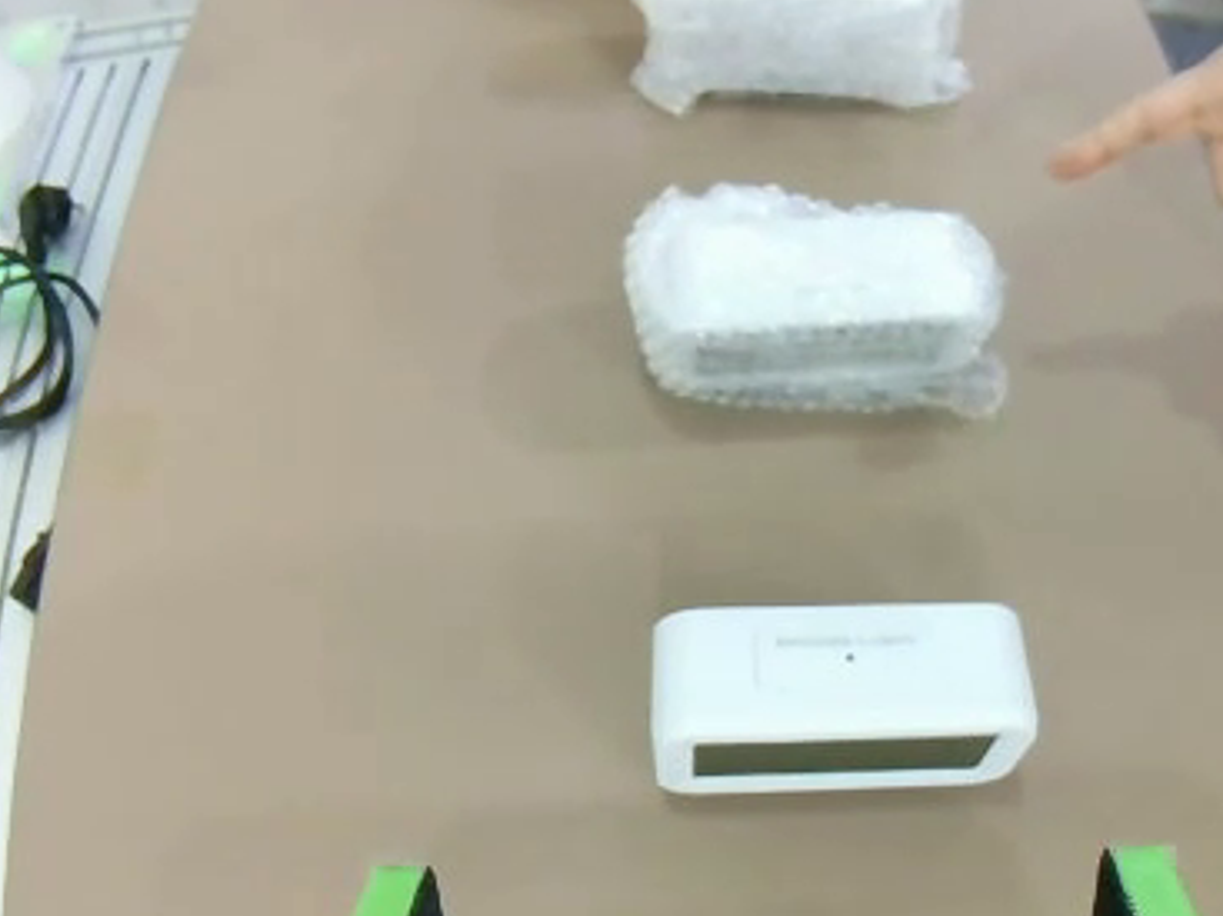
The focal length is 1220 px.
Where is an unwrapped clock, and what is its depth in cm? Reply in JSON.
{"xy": [844, 694], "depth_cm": 40.8}
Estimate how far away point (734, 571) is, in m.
0.505
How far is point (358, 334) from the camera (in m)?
0.552
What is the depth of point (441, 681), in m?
0.477
